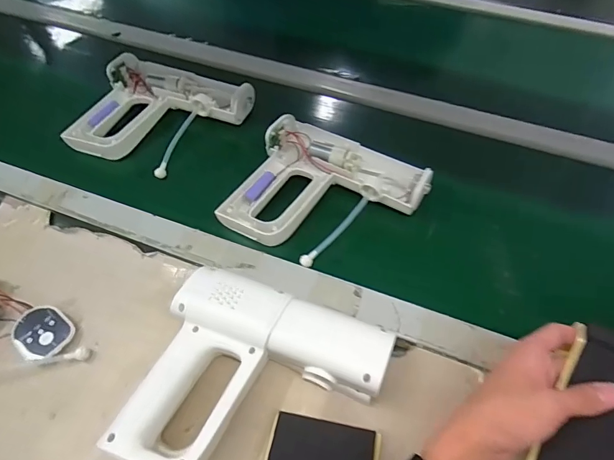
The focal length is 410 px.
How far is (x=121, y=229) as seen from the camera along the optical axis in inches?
19.33

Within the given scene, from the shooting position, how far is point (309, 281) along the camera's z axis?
460mm

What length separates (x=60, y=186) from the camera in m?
0.560

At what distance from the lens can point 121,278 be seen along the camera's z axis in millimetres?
462

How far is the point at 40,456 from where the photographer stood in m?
0.382

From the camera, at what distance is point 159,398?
36.3 centimetres

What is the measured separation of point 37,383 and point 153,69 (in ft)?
1.566

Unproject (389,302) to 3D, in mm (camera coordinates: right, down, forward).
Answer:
(91, 79, 447)

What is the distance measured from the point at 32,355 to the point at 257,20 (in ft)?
3.300

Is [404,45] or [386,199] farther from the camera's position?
[404,45]

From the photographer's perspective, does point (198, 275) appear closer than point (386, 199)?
Yes

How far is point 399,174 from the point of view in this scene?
0.525m

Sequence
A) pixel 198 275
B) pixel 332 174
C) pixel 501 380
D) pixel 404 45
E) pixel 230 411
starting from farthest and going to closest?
pixel 404 45 → pixel 332 174 → pixel 198 275 → pixel 230 411 → pixel 501 380

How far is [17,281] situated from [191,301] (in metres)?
0.249

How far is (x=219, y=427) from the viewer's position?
34.4 centimetres

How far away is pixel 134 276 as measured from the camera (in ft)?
1.511

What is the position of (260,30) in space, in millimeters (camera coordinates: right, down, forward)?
(-125, -555, 1153)

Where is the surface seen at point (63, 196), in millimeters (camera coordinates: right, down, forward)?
(-314, -43, 557)

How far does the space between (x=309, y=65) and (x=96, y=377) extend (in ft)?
3.326

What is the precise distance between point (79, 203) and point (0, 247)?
0.099 metres

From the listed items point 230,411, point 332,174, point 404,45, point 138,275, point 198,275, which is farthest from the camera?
point 404,45

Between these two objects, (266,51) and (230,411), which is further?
(266,51)

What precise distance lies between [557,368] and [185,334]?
32.8 centimetres
